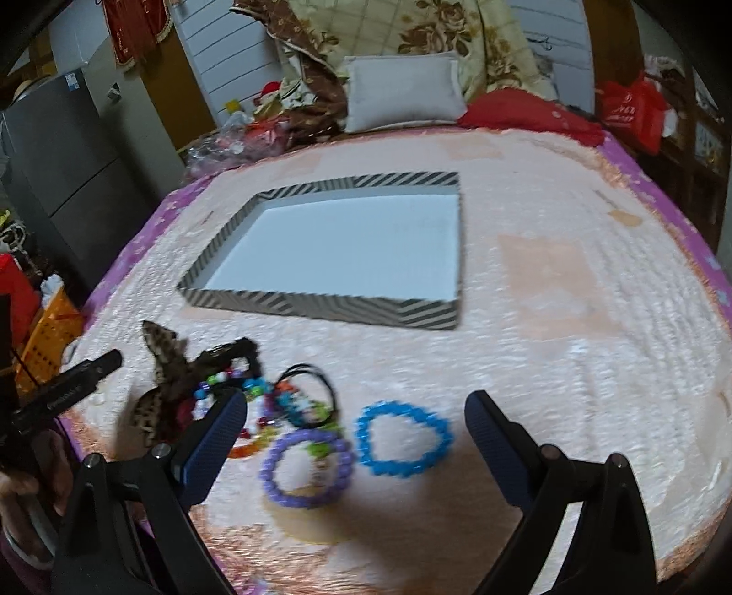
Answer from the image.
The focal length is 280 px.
Question: Okay, the point at [440, 343] versus the point at [198, 332]: which one's closer to the camera?
a. the point at [440, 343] b. the point at [198, 332]
Answer: a

Question: Depth estimate for the point at [338, 372], please.
a. 915 mm b. 221 mm c. 1862 mm d. 450 mm
Answer: b

Question: Depth to the point at [139, 147], please.
a. 1123 mm b. 2236 mm
Answer: a

Question: Distance of the point at [446, 315] relative to the point at [139, 147]?
a. 3448 mm b. 1971 mm c. 1127 mm d. 644 mm
Answer: b

Question: What's the range from the camera to the point at [446, 315]?
a. 201 mm b. 378 mm
Answer: a

Question: Of the point at [521, 393] and the point at [222, 315], which lies nearer to the camera?
a. the point at [521, 393] b. the point at [222, 315]
Answer: a

Question: Checking: how far is the point at [198, 332] from the point at [222, 315]?
a. 37 mm b. 23 mm
Answer: a

